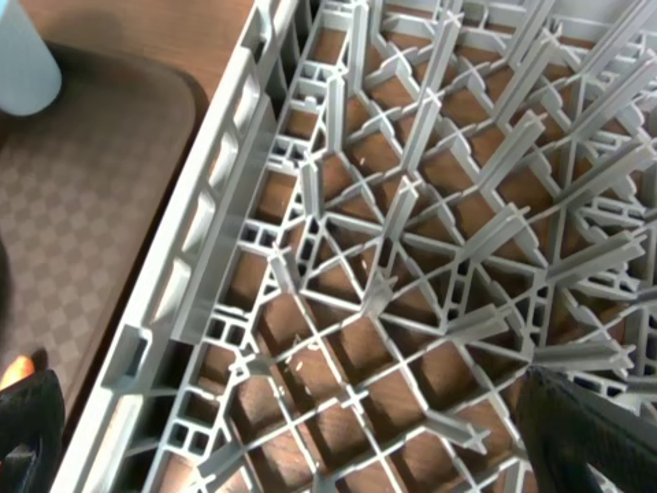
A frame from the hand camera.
I need to line up with the carrot located at 21,363. How far sideways in cm? Roughly is fine. Leave out the unit. Use signs: + is right. -> -18
How far away along the pointing direction is the carrot located at 21,363 from the gripper fingertips in cm? Roughly is fine. Leave out the unit. -> 16
